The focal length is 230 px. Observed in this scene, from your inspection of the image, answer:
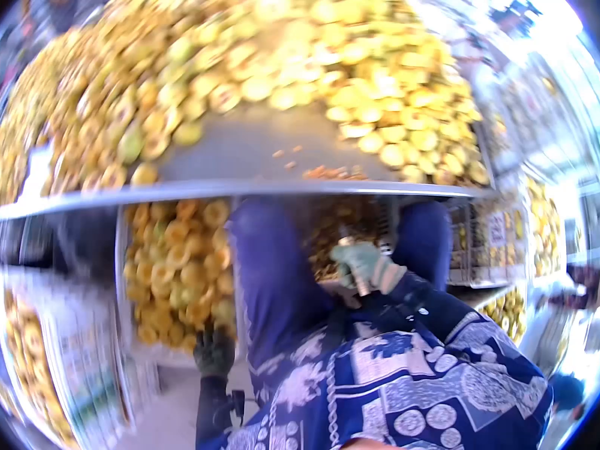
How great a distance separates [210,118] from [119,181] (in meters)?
0.257

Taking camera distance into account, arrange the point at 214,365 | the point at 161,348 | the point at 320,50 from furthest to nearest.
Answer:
the point at 161,348 → the point at 214,365 → the point at 320,50

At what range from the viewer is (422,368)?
0.207 m

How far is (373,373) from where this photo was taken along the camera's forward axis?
22.0 cm

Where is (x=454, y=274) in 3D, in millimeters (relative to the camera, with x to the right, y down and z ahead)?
(597, 190, 725)

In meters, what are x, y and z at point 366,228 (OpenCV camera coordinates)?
(0.217, 0.010, 0.730)

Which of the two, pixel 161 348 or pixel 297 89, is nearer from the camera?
pixel 297 89

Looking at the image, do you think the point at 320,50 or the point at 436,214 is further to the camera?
the point at 436,214

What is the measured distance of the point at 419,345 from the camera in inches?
10.13

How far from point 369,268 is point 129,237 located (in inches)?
24.22

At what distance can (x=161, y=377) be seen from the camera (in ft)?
2.125

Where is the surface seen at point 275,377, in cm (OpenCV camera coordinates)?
(-4.1, 28.0, 35.4)

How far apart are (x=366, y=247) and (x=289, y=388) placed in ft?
0.896

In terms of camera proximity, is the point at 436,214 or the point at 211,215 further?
the point at 211,215

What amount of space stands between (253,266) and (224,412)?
336 mm

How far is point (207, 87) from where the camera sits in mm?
424

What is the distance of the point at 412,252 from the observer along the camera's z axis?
460mm

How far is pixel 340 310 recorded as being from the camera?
453 mm

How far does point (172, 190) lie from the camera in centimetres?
42.7

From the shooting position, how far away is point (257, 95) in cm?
46.1

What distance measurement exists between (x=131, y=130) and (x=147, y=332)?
51.7 cm

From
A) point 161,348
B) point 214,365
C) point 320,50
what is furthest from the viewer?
point 161,348

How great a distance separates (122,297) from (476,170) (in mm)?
1059
